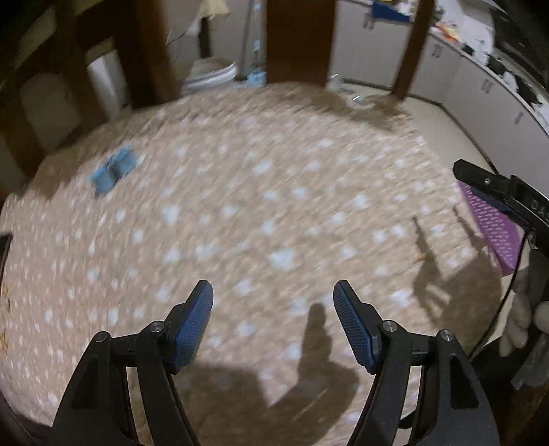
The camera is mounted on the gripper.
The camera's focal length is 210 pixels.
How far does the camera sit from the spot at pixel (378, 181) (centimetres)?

17.5 cm

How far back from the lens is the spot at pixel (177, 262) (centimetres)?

14.8 cm

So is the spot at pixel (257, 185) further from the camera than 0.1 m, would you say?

yes

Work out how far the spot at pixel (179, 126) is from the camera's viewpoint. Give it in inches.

9.1 in

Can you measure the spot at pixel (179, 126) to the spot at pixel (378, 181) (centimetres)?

24.1 cm

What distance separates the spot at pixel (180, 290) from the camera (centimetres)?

13.7 cm

